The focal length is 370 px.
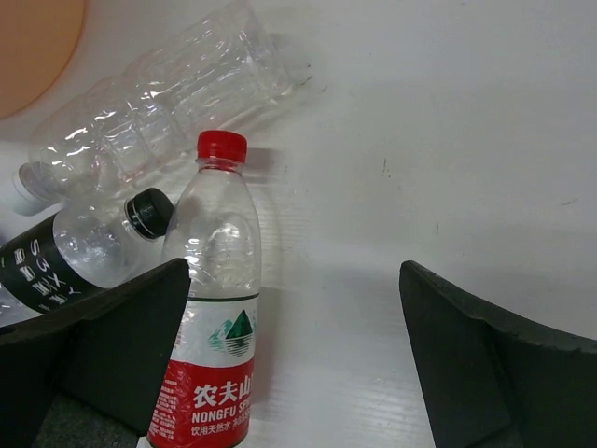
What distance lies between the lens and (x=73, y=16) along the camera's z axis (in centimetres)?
27.9

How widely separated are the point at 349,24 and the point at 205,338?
0.768 feet

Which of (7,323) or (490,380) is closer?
(490,380)

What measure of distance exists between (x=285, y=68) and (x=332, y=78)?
0.035m

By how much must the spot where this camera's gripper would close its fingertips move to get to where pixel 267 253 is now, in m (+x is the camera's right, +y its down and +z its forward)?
(-0.023, 0.004, 0.114)

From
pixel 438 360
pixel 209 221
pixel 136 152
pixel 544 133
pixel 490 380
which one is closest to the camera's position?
pixel 490 380

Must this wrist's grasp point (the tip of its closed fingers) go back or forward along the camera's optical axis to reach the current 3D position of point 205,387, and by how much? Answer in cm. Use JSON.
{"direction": "forward", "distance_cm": 5.7}

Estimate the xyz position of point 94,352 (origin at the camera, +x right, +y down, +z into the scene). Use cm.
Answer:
(-5.0, 3.1, 8.5)

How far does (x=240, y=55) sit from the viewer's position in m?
0.272

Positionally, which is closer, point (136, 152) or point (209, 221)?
point (209, 221)

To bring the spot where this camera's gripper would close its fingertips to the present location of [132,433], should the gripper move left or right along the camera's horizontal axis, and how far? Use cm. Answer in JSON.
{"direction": "left", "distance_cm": 4.4}

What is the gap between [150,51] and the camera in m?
0.282

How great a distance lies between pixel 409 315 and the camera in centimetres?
13.5

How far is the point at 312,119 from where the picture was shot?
10.41 inches

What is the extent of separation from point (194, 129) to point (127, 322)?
203mm

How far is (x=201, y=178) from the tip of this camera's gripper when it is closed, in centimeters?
11.1

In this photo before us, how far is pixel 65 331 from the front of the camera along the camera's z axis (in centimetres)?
7.7

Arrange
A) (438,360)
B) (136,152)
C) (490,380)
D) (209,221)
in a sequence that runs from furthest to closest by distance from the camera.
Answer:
1. (136,152)
2. (209,221)
3. (438,360)
4. (490,380)

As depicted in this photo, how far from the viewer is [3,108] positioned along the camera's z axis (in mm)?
284

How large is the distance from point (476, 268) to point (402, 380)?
9.1 centimetres

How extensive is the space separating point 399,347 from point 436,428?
0.145m

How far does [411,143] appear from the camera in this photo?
0.255 m

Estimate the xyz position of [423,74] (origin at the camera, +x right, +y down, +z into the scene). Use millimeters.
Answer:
(82, -103, 256)

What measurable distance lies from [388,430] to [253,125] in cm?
23.4

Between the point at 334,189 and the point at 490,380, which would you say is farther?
the point at 334,189

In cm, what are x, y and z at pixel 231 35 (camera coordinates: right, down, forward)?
(-5.7, -14.0, 27.4)

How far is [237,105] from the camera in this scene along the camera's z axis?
0.891 ft
